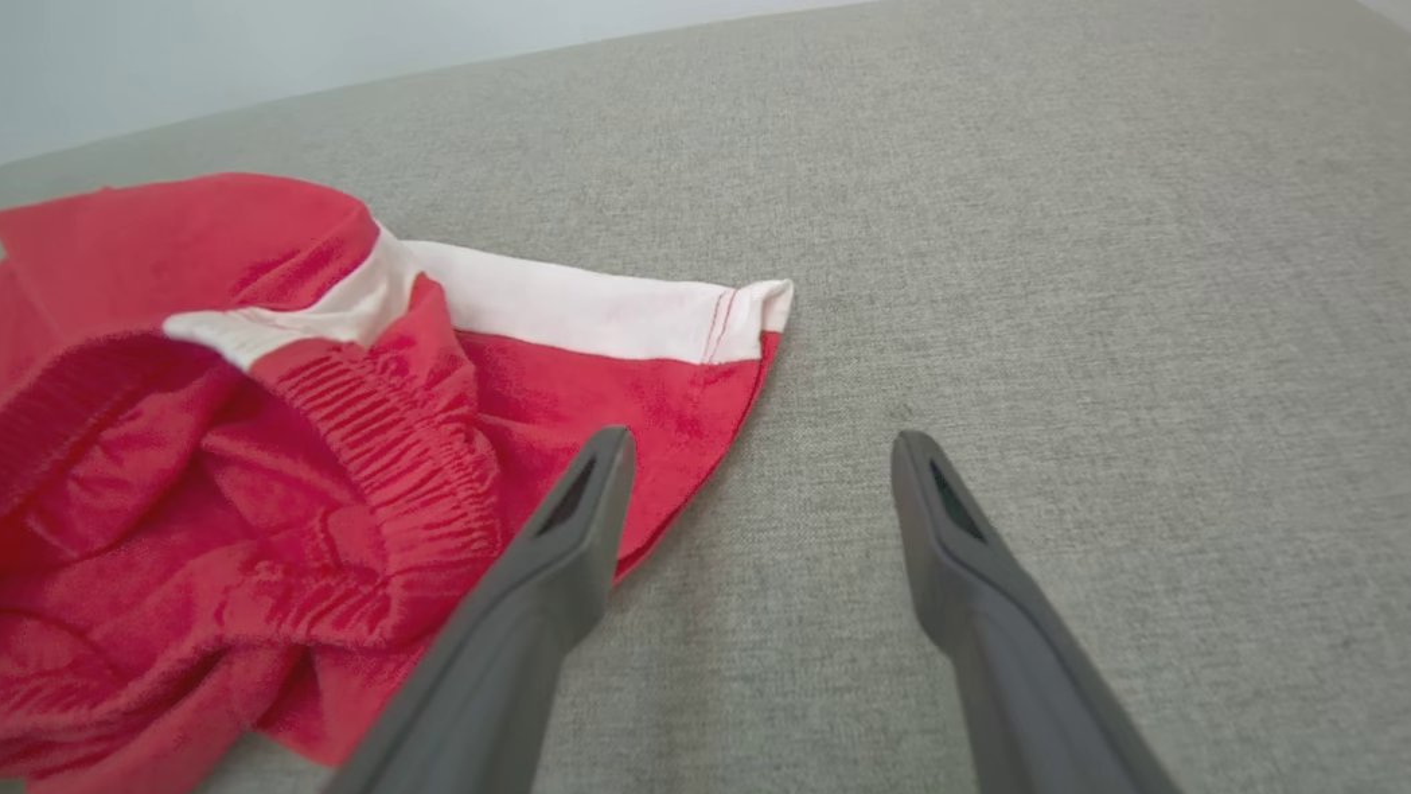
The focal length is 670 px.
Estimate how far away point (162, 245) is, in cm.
15.1
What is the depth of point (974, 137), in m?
0.23
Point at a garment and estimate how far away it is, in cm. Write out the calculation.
Location: (190, 417)
Edge pixels: (278, 741), (368, 213)
Span in the image = sqrt((368 - 278)**2 + (741 - 213)**2) = 536 px
Physical span ~ 11.7 cm
Depth = focal length * physical span / span in the image = 670 * 11.7 / 536 = 14.6 cm
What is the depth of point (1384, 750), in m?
0.11
